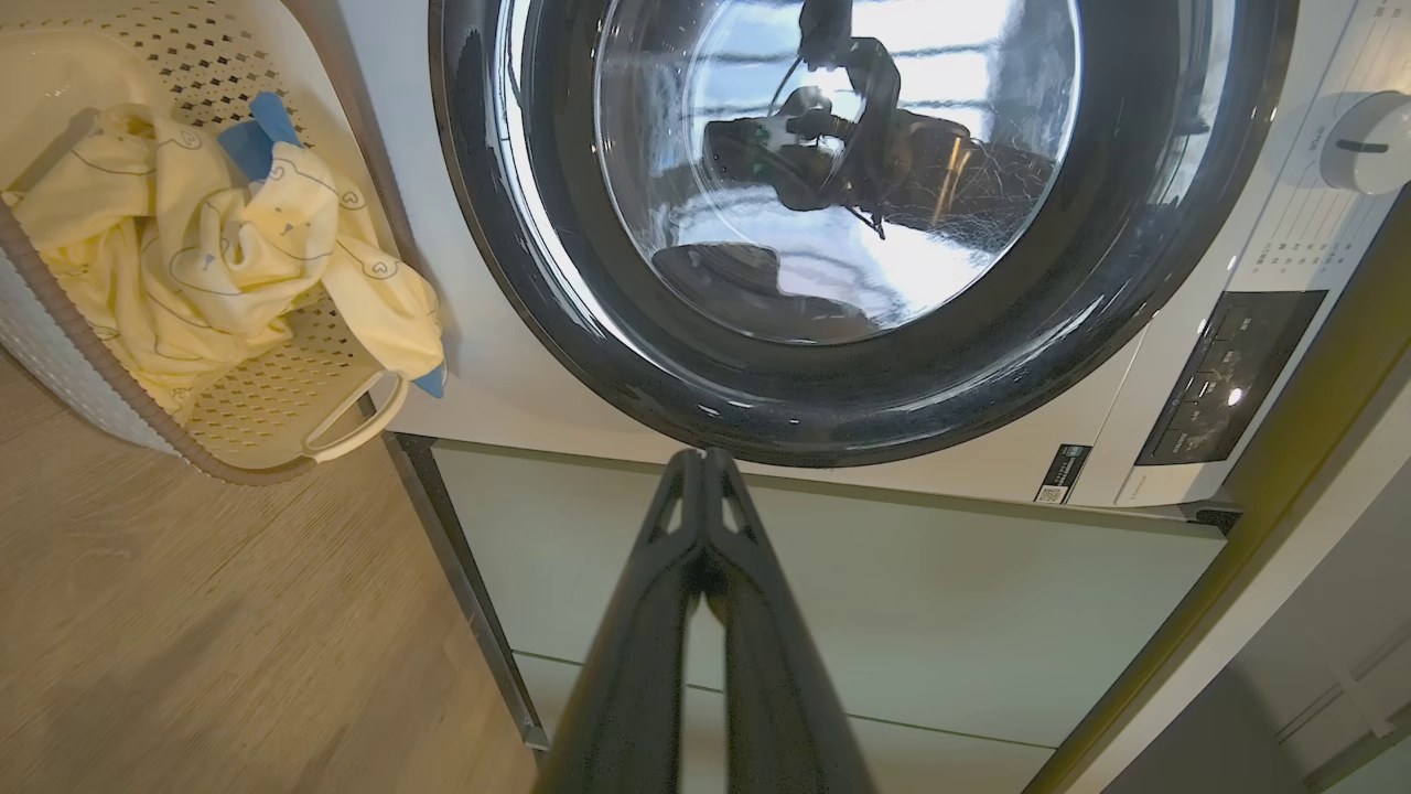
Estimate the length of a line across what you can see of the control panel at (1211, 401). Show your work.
Physical span ≈ 14.5 cm
Opposite edges: (1174, 465), (1276, 292)
Apparent span = √((1276 - 1174)² + (465 - 292)²) = 201 px
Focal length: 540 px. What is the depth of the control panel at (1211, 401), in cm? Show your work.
Distance from the camera = focal length · physical span / apparent span = 540 · 14.5 / 201 = 39.0 cm
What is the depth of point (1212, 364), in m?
0.37
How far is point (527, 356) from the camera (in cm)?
49.2
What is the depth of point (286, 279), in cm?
34.4
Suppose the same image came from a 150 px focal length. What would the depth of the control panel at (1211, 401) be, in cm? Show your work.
Distance from the camera = focal length · physical span / apparent span = 150 · 14.5 / 201 = 10.8 cm
